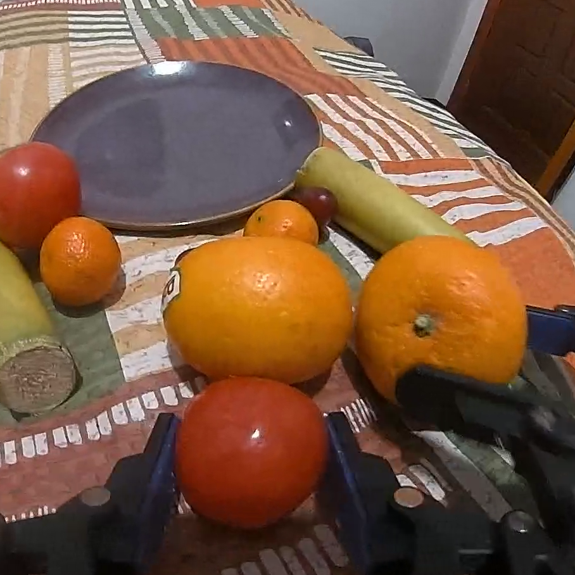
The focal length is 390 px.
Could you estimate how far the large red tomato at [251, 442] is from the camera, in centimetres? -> Approximately 9.2 centimetres
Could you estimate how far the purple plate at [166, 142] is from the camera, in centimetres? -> Approximately 23.1 centimetres
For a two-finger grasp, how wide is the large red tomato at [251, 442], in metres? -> Approximately 0.040 metres
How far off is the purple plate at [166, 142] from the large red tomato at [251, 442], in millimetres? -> Approximately 211 millimetres
